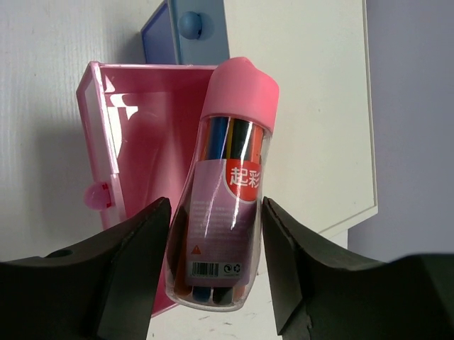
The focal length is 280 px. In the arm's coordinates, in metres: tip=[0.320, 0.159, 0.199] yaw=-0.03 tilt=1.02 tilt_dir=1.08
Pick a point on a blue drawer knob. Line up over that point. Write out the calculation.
Blue drawer knob: at (189, 23)
Spot straight below the gripper: (215, 205)
Error right in the image ≈ 0.015 m, ignoring height (the point only appears left of the landing spot because of the viewpoint)
Error up in the image ≈ 0.128 m
Image right, in the arm's axes = (cos(yaw), sin(yaw)) = (cos(-0.03), sin(-0.03)) = (1.000, -0.030)
Image up, in the arm's axes = (-sin(yaw), cos(yaw)) = (0.030, 1.000)
Move = error right × image right + error up × image up = 0.015 × (1.000, -0.030) + 0.128 × (0.030, 1.000) = (0.019, 0.128) m
Goal = tip + move = (0.320, 0.159) + (0.019, 0.128) = (0.339, 0.287) m
Distance to move = √(0.019² + 0.128²) = 0.129 m
Lined up before the move (within 0.02 m)? 0.129 ≥ 0.02, so no
